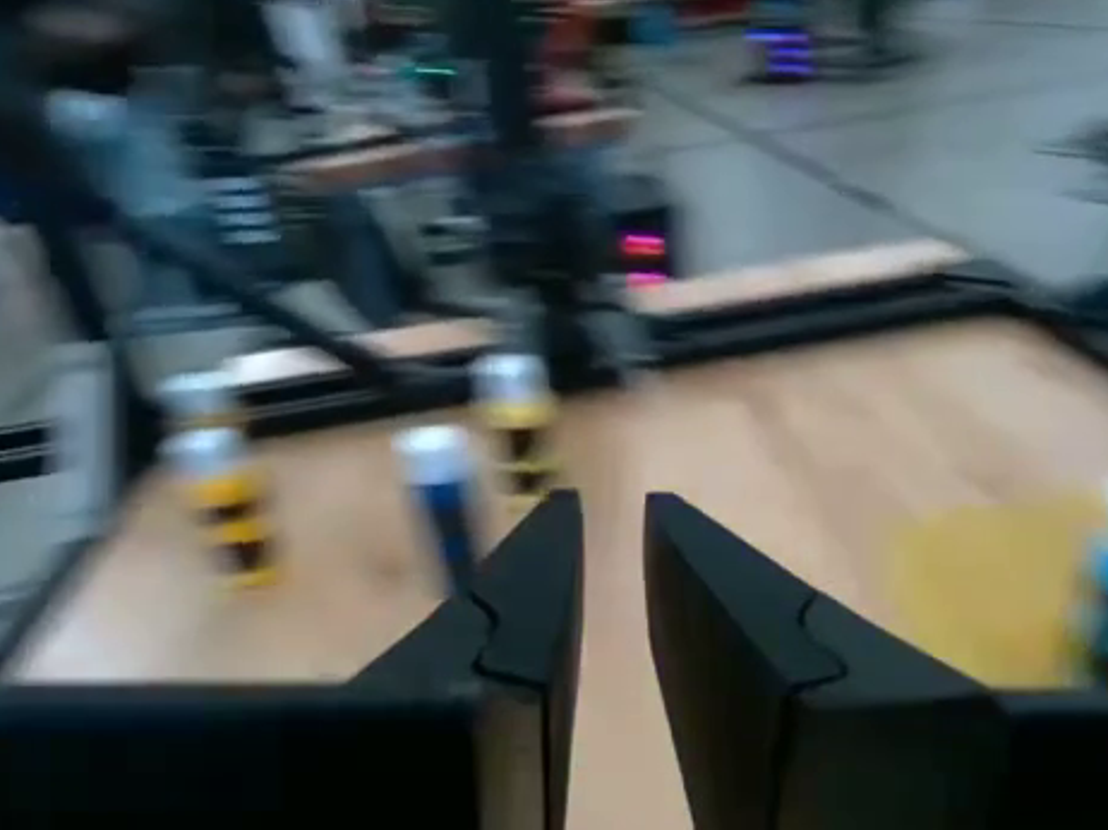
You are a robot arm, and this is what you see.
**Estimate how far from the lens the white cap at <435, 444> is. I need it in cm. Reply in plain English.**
The estimated depth of the white cap at <435, 444> from the camera is 40.2 centimetres.

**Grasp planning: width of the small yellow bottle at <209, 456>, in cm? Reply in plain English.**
The real-world width of the small yellow bottle at <209, 456> is close to 3.7 centimetres.

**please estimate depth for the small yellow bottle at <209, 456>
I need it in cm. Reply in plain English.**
From the lens, the small yellow bottle at <209, 456> is about 43.9 centimetres away.

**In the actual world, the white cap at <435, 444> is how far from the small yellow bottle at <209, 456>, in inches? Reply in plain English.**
In the real scene, the white cap at <435, 444> and the small yellow bottle at <209, 456> are separated by 5.4 inches, point to point.

